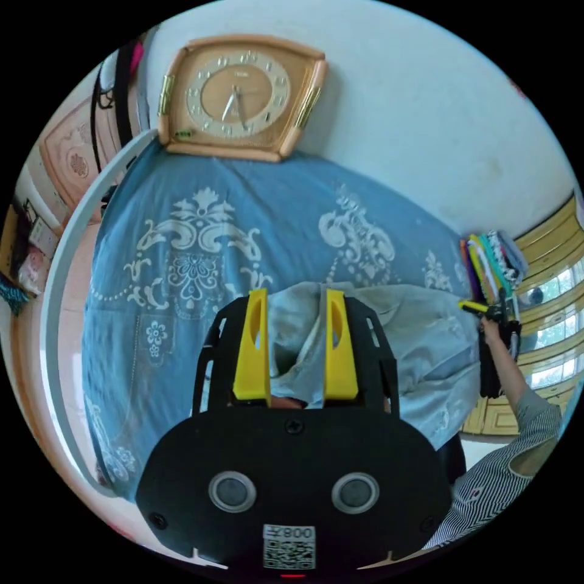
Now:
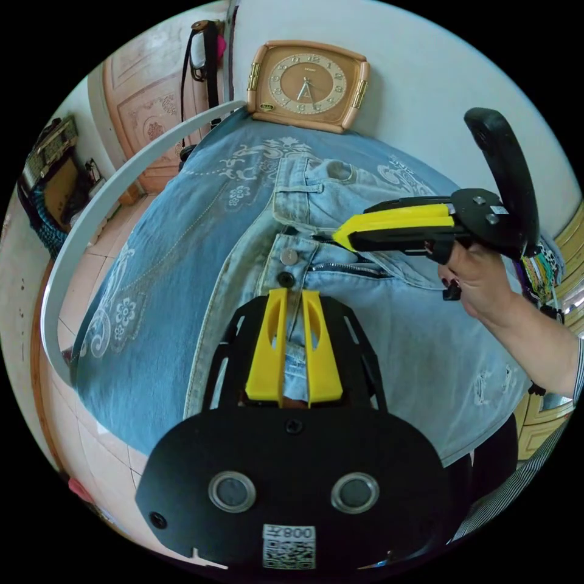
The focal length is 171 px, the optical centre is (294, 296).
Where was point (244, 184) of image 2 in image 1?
[157, 318]
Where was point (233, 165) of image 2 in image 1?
[139, 275]
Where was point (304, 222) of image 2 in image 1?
hidden
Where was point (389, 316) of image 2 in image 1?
hidden
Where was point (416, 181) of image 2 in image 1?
[367, 226]
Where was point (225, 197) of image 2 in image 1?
[144, 343]
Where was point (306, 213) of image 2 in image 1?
hidden
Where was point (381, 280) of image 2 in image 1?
hidden
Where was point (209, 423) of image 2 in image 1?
on the gripper
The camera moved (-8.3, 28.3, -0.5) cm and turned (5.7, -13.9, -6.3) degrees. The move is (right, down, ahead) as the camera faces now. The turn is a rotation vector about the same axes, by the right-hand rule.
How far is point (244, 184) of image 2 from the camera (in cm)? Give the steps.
Same point in image 1: (157, 318)
Lens distortion: too large to triangulate
Depth: about 31.1 cm
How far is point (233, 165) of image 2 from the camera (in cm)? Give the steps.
Same point in image 1: (139, 275)
Lens distortion: too large to triangulate
Depth: about 33.7 cm
